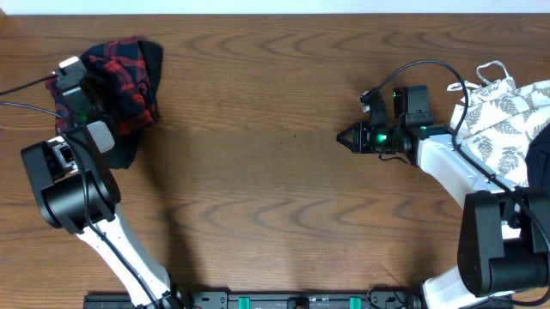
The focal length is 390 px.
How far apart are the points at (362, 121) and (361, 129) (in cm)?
1.6
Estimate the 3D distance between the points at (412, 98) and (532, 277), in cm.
35.1
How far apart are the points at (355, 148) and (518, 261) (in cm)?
38.9
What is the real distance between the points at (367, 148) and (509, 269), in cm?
38.2
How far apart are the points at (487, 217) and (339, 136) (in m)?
0.45
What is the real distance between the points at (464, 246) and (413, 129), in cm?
24.0
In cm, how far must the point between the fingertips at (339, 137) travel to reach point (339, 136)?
0.8
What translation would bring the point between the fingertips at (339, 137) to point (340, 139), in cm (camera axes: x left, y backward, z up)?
0.0, 1.1, -0.4
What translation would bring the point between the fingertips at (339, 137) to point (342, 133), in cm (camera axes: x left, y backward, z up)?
-0.3, 1.5, 0.9
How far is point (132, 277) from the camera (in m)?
0.64
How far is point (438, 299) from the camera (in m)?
0.64
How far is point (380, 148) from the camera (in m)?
0.79
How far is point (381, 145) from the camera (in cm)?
78.0
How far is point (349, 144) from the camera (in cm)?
85.1
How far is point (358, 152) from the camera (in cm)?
79.1
